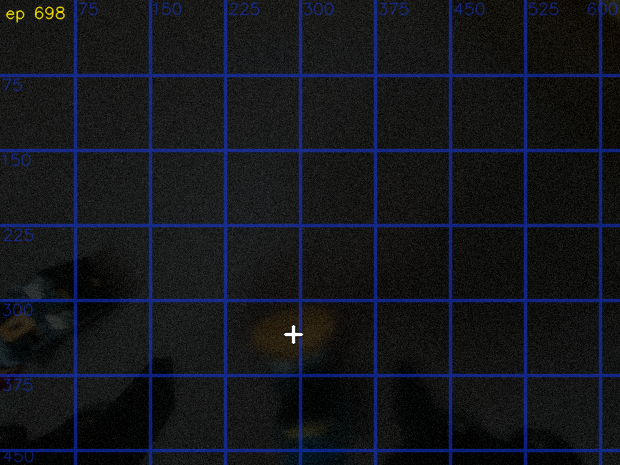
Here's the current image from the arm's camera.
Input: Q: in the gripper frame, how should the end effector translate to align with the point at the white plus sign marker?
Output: The lateral and vertical move bringing the gripper in line with the point at the white plus sign marker is 0.2 centimetres to the right and 1.6 centimetres up.
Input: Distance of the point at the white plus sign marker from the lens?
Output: The range from the camera to the point at the white plus sign marker is 16.3 centimetres.
